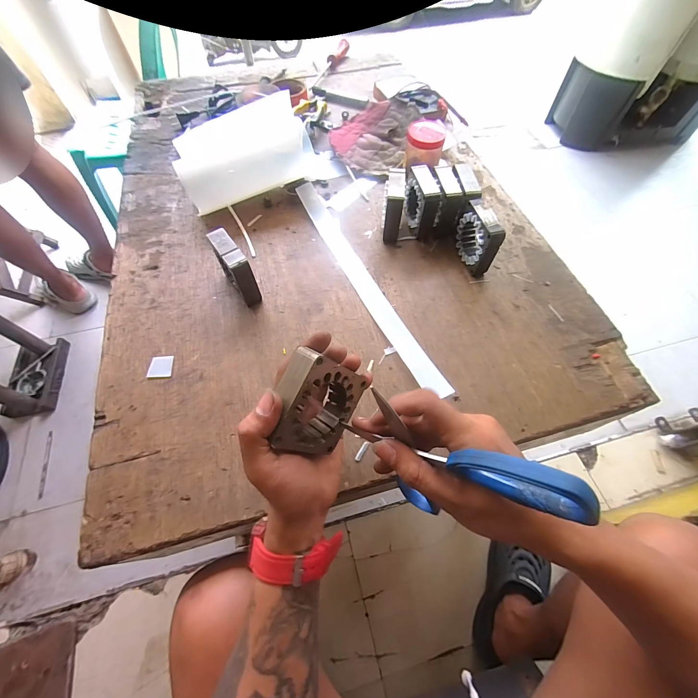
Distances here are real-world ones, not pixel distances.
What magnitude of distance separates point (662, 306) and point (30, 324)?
242.9 centimetres

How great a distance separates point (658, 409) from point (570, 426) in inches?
44.67

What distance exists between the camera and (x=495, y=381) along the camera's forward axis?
15.03 inches

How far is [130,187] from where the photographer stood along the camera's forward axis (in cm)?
55.6

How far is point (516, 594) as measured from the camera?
581mm

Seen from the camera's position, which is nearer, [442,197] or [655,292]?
[442,197]

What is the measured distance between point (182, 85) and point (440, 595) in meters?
1.28

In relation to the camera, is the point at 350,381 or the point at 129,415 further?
the point at 129,415

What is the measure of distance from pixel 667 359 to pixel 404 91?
1273 mm

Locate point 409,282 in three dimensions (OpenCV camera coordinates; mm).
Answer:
(86, -95, 456)

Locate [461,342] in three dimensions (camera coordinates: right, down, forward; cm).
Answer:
(14.5, -0.8, 41.0)

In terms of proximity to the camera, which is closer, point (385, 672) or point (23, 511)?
point (385, 672)

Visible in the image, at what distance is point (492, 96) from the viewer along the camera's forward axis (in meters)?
2.09

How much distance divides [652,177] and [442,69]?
56.51 inches

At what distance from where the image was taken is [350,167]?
1.868 ft

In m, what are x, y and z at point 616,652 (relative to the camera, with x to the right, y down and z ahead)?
(0.254, 0.288, 0.303)

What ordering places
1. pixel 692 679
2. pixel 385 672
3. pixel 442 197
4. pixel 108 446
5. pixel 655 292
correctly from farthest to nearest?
pixel 655 292, pixel 385 672, pixel 442 197, pixel 108 446, pixel 692 679

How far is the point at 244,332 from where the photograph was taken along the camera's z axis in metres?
0.42

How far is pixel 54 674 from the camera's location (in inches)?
24.60

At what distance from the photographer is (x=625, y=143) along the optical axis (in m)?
1.75

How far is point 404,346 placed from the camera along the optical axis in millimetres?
394

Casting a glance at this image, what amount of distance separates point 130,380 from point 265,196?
1.164 ft

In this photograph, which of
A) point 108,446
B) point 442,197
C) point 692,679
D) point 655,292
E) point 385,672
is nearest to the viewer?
point 692,679
